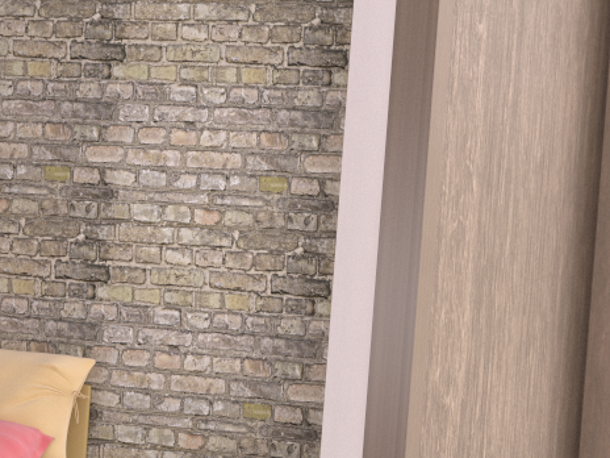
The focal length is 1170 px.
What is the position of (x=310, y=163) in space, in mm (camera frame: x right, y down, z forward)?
(23, -281, 5148)

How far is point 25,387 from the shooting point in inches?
195

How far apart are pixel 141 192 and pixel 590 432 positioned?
3.40 metres

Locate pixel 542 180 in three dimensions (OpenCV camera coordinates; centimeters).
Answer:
(42, -8, 212)

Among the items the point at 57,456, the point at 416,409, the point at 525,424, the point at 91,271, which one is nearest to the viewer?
the point at 416,409

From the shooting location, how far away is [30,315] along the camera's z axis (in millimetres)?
5252

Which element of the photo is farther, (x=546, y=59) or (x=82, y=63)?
(x=82, y=63)

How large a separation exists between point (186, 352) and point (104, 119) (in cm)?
112

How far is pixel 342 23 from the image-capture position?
5.18 metres

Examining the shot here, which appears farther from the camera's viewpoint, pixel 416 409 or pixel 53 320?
pixel 53 320

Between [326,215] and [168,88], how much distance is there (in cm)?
91

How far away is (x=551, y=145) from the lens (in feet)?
7.01

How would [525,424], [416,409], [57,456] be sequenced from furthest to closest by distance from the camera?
1. [57,456]
2. [525,424]
3. [416,409]

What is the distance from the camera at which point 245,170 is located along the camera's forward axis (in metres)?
5.18

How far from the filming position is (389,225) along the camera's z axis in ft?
6.73

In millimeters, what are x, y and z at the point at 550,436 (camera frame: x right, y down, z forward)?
(441, 375, 2126)

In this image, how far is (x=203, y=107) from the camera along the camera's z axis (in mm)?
5226

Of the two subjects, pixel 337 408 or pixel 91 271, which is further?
pixel 91 271

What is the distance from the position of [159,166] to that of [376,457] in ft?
11.1

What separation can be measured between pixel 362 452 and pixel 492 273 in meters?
0.39

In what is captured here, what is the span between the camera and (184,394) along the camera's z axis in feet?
16.8

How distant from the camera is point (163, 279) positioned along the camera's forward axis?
519 cm

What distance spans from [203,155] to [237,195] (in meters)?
0.24
